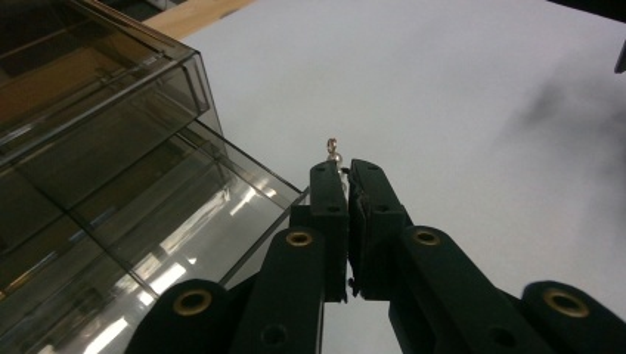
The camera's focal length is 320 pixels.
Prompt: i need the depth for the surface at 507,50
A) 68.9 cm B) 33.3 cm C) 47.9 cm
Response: B)

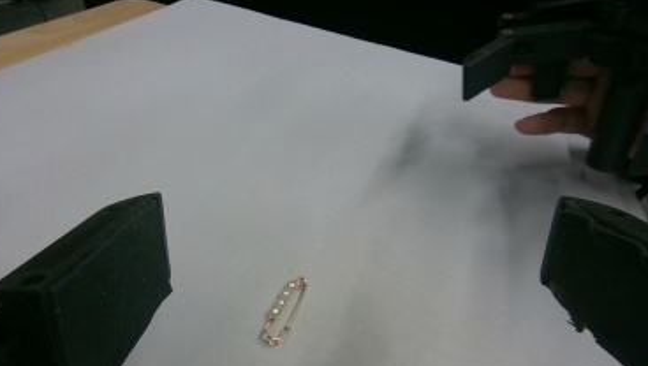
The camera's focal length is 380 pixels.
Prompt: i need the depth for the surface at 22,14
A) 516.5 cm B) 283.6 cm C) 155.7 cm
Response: C)

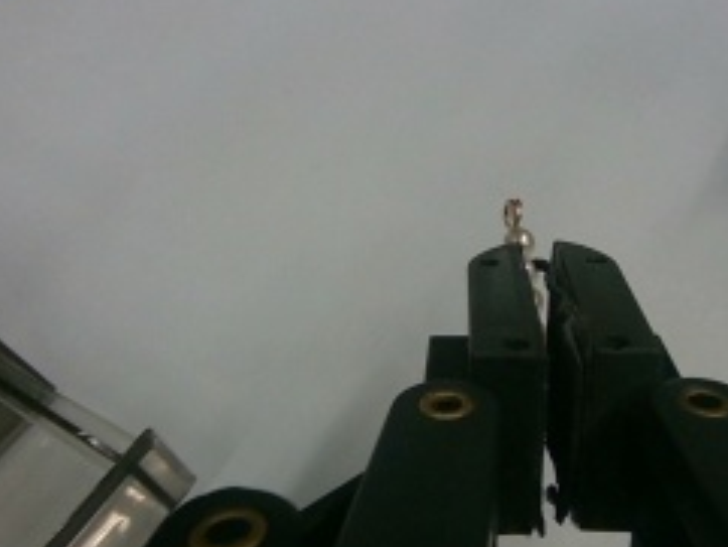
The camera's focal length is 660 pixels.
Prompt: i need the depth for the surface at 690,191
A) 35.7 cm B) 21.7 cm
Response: B)

